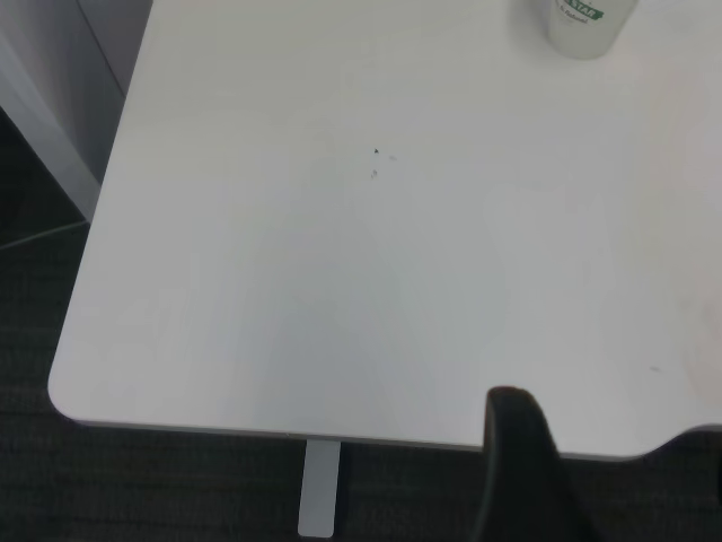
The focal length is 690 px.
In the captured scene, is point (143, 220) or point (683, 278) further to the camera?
point (143, 220)

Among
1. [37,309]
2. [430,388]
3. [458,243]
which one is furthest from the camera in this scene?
[37,309]

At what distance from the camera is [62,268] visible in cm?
155.9

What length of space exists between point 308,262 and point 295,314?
0.145 feet

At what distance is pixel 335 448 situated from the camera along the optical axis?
1352 mm

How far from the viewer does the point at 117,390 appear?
1.620ft

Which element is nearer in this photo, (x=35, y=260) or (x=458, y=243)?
(x=458, y=243)

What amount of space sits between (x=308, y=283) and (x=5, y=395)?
3.839ft

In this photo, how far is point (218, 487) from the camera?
4.388ft

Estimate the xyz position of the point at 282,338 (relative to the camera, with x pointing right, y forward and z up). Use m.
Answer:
(-0.063, 0.506, -0.043)

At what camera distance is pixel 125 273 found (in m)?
0.534

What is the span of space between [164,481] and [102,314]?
925mm

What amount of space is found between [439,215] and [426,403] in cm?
15.4

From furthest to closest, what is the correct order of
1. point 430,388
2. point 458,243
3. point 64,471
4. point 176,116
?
1. point 64,471
2. point 176,116
3. point 458,243
4. point 430,388

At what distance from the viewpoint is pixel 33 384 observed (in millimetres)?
1442

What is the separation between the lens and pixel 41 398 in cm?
142.9

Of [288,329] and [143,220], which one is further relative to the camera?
[143,220]

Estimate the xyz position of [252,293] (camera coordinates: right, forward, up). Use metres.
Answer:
(-0.088, 0.523, -0.010)

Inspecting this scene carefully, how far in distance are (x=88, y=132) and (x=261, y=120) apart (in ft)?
0.574

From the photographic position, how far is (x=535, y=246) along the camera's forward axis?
0.533 m

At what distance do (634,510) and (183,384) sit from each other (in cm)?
107.4

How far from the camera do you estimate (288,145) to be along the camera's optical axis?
58.2 cm

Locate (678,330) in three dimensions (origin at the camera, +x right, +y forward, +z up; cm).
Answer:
(22.2, 49.9, -3.7)
